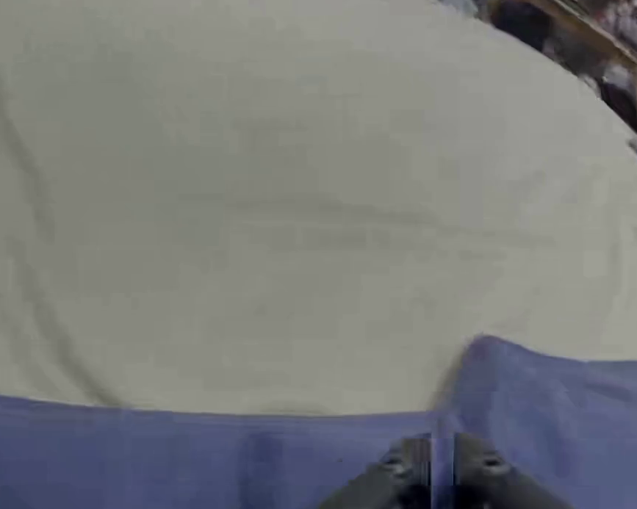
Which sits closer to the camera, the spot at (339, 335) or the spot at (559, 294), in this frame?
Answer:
spot at (339, 335)
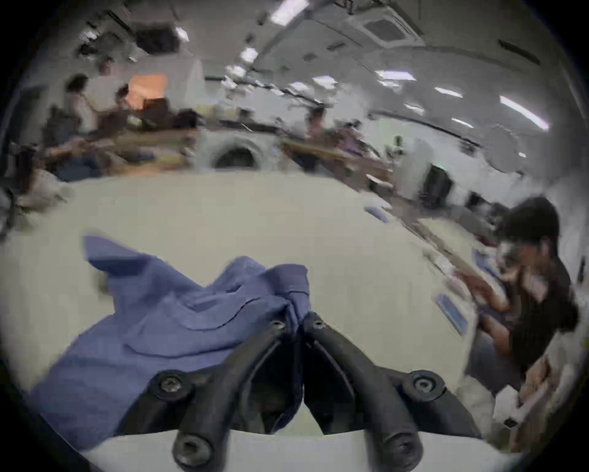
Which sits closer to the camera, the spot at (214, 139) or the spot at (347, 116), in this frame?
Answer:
spot at (214, 139)
